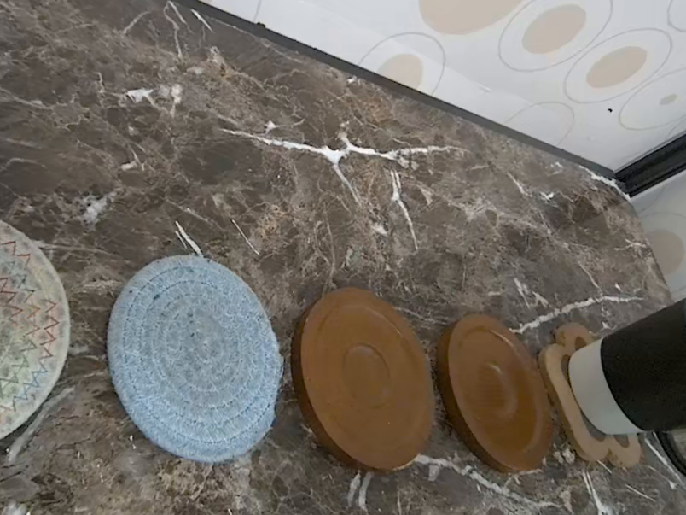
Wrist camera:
(1) I'd like to know which is nearer the camera: the spot at (643, 354) or the spot at (456, 103).
Solution: the spot at (643, 354)
(2) Need depth of the spot at (380, 145) from the camera.
Solution: about 51 centimetres
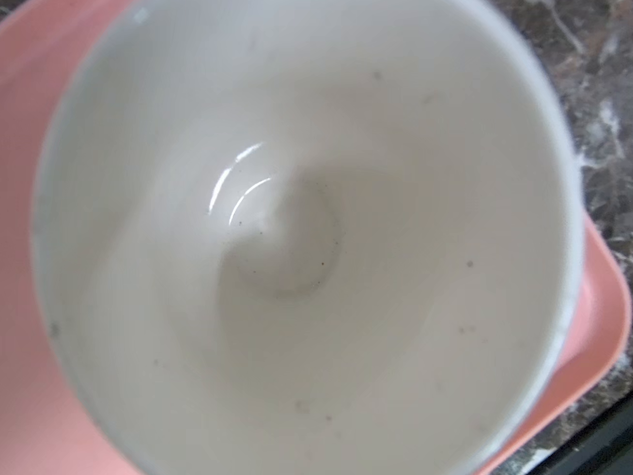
(3) I'd like to know which is nearer the camera: the spot at (6, 209) or the spot at (585, 97).
Solution: the spot at (6, 209)
(4) Need depth of the spot at (17, 463) from the camera.
Solution: about 14 centimetres
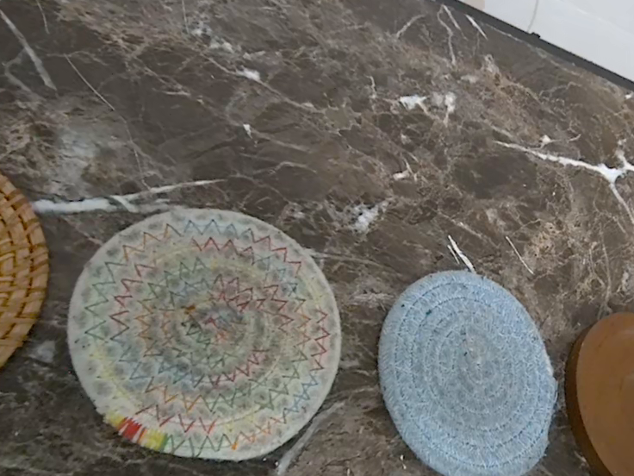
(5) I'd like to know which is nearer the camera: the spot at (27, 234) or the spot at (481, 283).
Solution: the spot at (27, 234)
(6) Need depth of the spot at (564, 33) from the camera.
Solution: about 47 centimetres
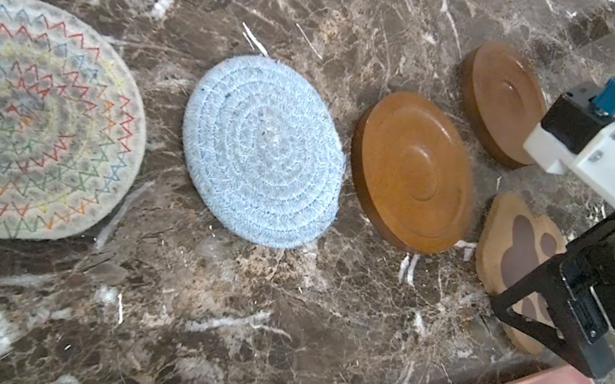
(7) I'd like to know which is nearer the camera: the spot at (205, 303) or the spot at (79, 329).
Solution: the spot at (79, 329)
(8) Need depth of the spot at (73, 302) from the camera.
Solution: about 17 centimetres
